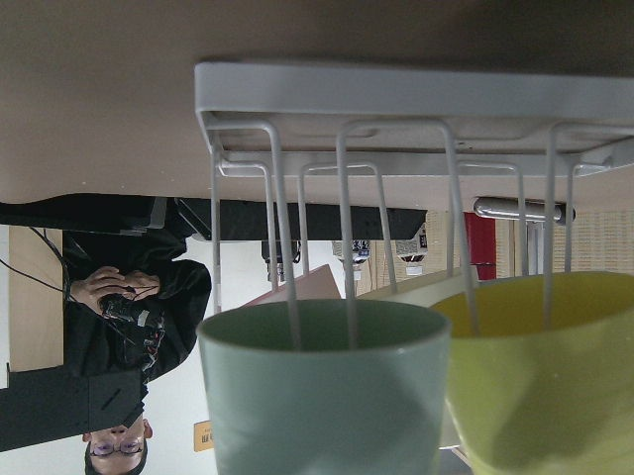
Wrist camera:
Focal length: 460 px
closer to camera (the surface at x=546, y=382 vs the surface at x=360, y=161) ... surface at x=546, y=382
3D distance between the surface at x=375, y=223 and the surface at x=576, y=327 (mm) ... 538
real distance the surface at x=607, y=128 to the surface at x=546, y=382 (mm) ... 148
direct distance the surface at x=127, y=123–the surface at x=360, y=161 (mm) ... 121
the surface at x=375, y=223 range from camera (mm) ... 662
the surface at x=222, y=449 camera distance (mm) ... 122
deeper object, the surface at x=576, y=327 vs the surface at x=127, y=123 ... surface at x=127, y=123
